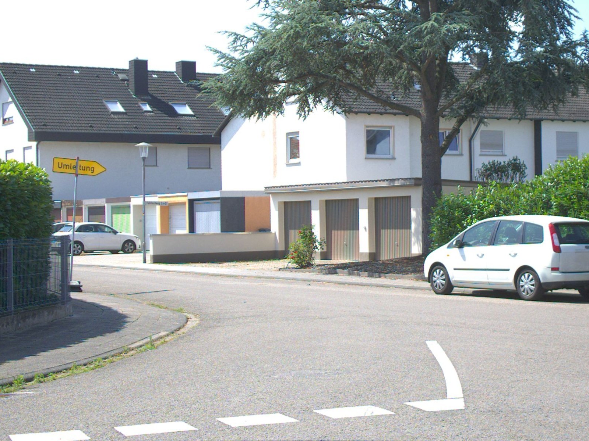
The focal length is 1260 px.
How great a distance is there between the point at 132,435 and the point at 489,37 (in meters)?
25.5

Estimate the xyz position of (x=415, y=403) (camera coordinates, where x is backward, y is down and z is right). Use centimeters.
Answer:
(-990, 143, 95)

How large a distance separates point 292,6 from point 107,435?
2432 cm

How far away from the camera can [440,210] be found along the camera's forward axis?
116 feet

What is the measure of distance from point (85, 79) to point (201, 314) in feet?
179

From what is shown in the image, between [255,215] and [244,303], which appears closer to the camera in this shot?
[244,303]

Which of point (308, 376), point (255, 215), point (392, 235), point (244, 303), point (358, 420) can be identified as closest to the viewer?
point (358, 420)

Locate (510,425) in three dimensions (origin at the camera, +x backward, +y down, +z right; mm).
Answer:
(-8850, 1430, 1518)

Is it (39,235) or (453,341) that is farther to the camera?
(39,235)

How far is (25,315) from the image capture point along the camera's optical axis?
57.5 ft

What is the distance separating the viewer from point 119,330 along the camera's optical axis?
1785cm

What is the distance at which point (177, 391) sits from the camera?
11.4 metres

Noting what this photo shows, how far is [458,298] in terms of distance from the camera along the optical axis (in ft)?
77.0

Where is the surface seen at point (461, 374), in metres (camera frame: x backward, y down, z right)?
(-11.80, 1.43, 1.56)

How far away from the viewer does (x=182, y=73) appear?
78.5 meters

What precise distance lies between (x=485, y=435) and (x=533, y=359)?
468 centimetres

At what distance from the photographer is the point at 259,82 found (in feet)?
114

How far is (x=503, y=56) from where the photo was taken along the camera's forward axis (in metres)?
31.9

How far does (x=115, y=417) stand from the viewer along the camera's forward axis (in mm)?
9794

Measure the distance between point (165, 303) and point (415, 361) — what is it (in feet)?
40.3

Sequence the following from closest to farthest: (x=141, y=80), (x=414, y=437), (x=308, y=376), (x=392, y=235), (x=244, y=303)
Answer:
(x=414, y=437) < (x=308, y=376) < (x=244, y=303) < (x=392, y=235) < (x=141, y=80)

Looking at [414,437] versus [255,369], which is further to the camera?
[255,369]

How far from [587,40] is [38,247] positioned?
72.6 feet
